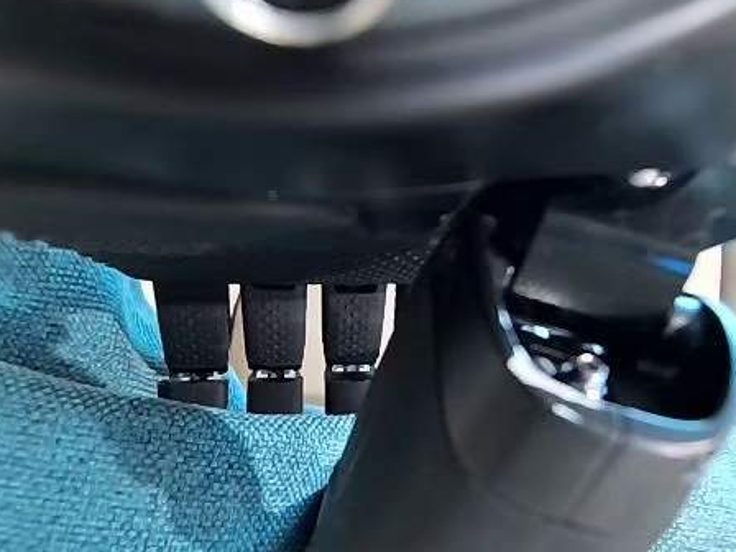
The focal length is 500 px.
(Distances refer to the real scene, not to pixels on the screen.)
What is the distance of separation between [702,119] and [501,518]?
0.06 meters

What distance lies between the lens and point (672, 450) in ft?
0.21

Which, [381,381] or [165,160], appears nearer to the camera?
[165,160]

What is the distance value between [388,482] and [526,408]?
0.03m

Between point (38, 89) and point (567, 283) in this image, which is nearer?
point (38, 89)

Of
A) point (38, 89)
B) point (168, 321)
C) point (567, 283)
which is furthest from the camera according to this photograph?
point (168, 321)

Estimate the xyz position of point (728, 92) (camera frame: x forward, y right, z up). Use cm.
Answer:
(6.2, 4.0, 2.0)

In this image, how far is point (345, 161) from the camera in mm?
62

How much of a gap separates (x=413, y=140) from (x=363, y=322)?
3.02 inches

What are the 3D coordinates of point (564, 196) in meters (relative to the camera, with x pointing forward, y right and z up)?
(0.074, 0.027, 0.011)

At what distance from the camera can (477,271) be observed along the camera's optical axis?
0.07 m

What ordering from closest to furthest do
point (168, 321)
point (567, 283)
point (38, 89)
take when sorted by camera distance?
point (38, 89) < point (567, 283) < point (168, 321)

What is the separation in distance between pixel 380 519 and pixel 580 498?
3.4cm

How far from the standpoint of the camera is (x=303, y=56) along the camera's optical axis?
5.3 cm

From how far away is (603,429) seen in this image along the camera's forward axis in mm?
62

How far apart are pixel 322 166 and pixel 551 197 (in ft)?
0.11

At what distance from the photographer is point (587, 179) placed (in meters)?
0.07

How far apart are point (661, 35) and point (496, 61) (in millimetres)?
16

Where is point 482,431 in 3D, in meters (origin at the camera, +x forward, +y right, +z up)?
(0.069, 0.016, -0.022)

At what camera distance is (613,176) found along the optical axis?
0.234ft

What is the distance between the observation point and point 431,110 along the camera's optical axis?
0.06 m

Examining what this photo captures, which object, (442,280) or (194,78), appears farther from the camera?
(442,280)

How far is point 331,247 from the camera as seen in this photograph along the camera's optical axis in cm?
8.9
